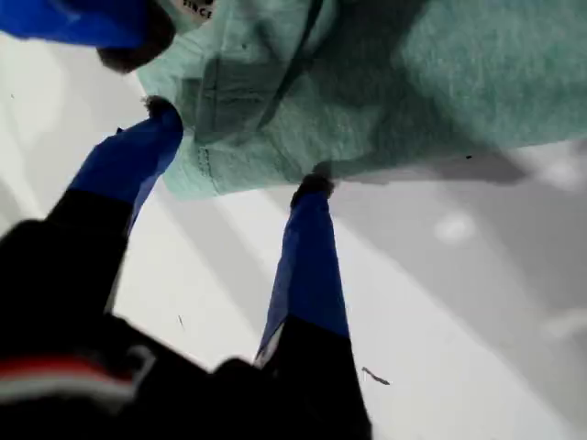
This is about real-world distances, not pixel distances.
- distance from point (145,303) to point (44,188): 9.3cm
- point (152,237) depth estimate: 20.7cm
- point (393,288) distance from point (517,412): 5.4cm
